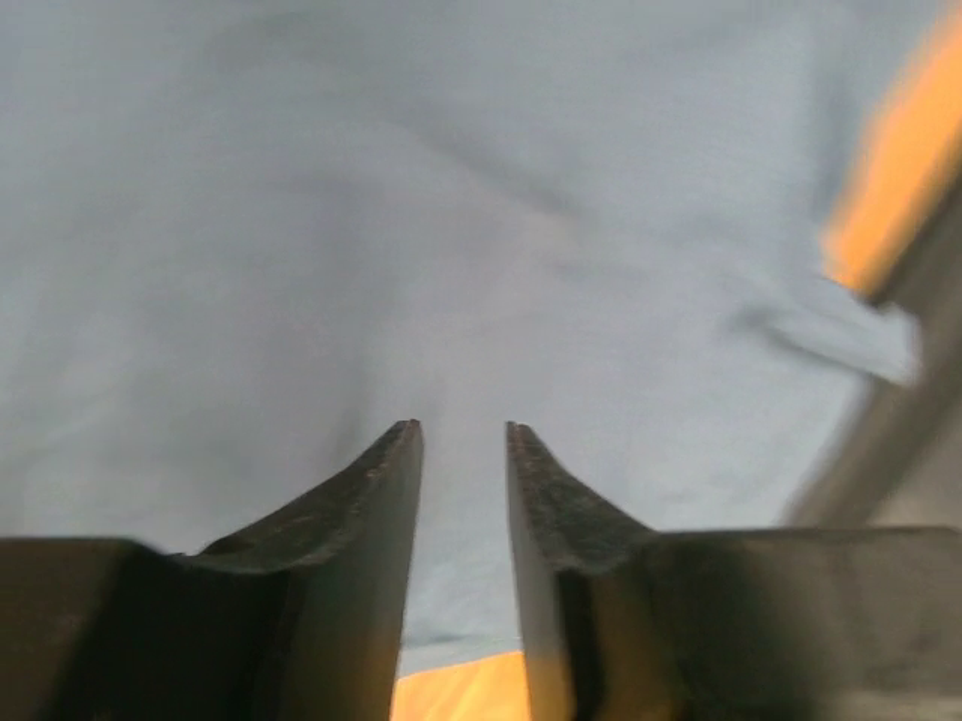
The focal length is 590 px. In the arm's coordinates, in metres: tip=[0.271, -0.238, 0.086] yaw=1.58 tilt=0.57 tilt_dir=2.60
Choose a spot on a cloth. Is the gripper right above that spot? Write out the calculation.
Cloth: at (302, 226)
Spot straight below the gripper: (407, 342)
Error right in the picture ≈ -0.030 m
Error up in the picture ≈ 0.043 m
Picture right, in the arm's axes = (cos(yaw), sin(yaw)) = (cos(1.58), sin(1.58)) = (-0.009, 1.000)
Picture up, in the arm's axes = (-sin(yaw), cos(yaw)) = (-1.000, -0.009)
Move = error right × picture right + error up × picture up = -0.030 × (-0.009, 1.000) + 0.043 × (-1.000, -0.009) = (-0.043, -0.030) m
Goal = tip + move = (0.271, -0.238) + (-0.043, -0.030) = (0.228, -0.268) m
Length of the move = √((-0.043)² + (-0.030)²) = 0.052 m
Lined up (within 0.02 m)? 0.052 ≥ 0.02, so no
